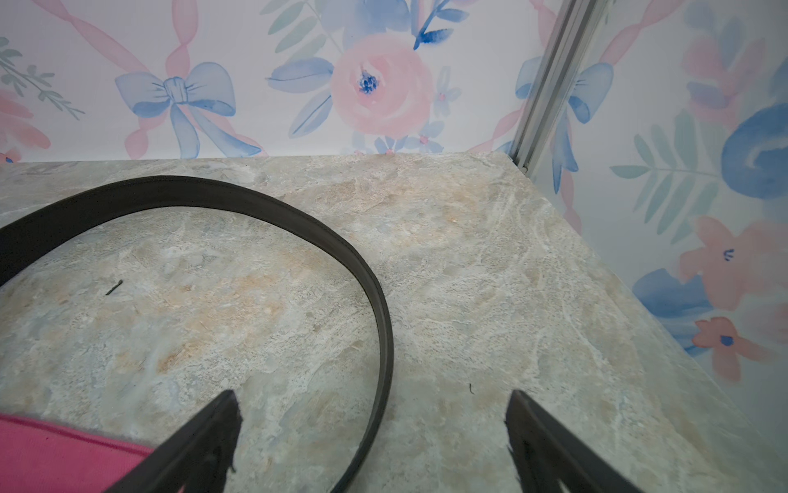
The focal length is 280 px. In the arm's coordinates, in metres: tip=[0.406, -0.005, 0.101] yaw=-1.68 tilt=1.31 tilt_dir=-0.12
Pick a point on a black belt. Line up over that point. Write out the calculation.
Black belt: at (56, 223)
Spot straight below the gripper: (373, 474)
Error right in the picture ≈ -0.310 m
Error up in the picture ≈ 0.171 m
Picture right, in the arm's axes = (cos(yaw), sin(yaw)) = (cos(-1.68), sin(-1.68)) = (-0.109, -0.994)
Picture up, in the arm's axes = (-sin(yaw), cos(yaw)) = (0.994, -0.109)
Move = error right × picture right + error up × picture up = -0.310 × (-0.109, -0.994) + 0.171 × (0.994, -0.109) = (0.204, 0.290) m
Goal = tip + move = (0.406, -0.005) + (0.204, 0.290) = (0.610, 0.285) m
Distance to move = √(0.204² + 0.290²) = 0.355 m
Already lined up (within 0.02 m)? 0.355 ≥ 0.02, so no
